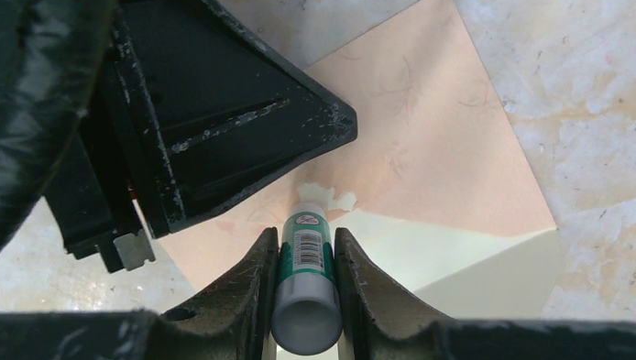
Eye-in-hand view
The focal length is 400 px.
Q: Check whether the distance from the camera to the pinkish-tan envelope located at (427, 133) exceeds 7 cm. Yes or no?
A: Yes.
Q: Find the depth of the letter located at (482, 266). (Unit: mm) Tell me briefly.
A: Relative to the camera, the letter located at (482, 266) sits at a depth of 181 mm.
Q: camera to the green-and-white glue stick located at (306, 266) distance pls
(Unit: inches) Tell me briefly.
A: The z-distance from the camera to the green-and-white glue stick located at (306, 266) is 4.6 in.
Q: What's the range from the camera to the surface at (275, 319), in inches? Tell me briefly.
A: From the lens, the surface at (275, 319) is about 4.1 in away.
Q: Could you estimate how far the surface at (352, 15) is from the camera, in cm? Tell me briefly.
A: The surface at (352, 15) appears at a camera distance of 15.4 cm.
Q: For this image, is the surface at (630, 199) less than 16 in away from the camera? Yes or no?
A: Yes.
